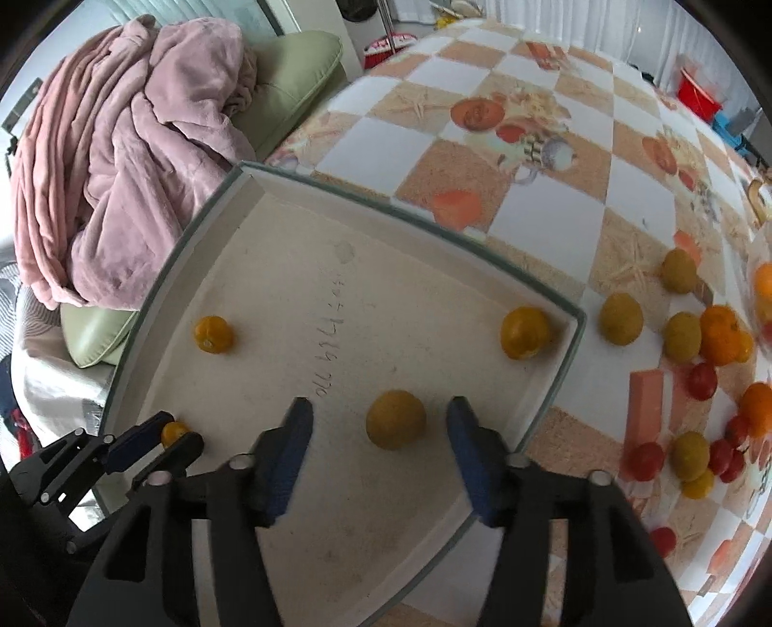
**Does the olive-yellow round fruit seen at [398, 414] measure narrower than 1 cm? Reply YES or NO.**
NO.

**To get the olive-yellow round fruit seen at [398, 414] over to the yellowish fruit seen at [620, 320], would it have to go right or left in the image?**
Right.

